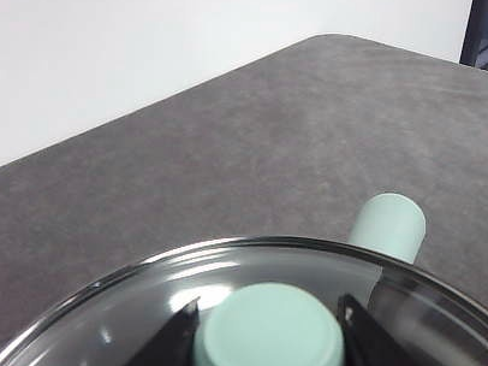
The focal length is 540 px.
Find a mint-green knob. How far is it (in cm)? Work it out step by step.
Position in the image: (268, 344)
Endpoints: (194, 359), (343, 359)
Size in the image = 343 - 194 = 149 px
Actual size ~ 2.8 cm
Depth = focal length * actual size / size in the image = 540 * 2.8 / 149 = 10.1 cm
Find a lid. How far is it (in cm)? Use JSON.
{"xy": [60, 360], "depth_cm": 15.5}
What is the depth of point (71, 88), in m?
0.540
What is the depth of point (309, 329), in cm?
10.7
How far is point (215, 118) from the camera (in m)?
0.600
